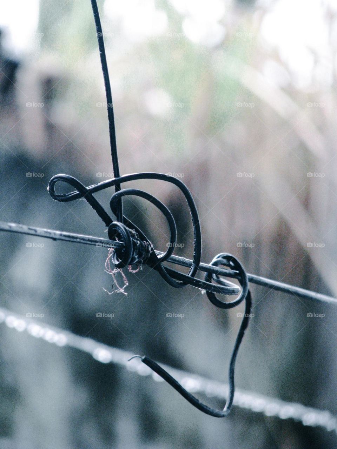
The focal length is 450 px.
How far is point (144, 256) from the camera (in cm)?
15.0
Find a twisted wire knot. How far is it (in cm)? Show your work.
Pixel: (156, 262)
Endpoints: (107, 181), (233, 399)
Apparent span = sqrt((233 - 107)^2 + (399 - 181)^2) = 252 px
Actual span: about 8.5 cm
Distance from the camera = focal length * actual span / apparent span = 450 * 8.5 / 252 = 15.2 cm
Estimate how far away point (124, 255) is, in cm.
14.2
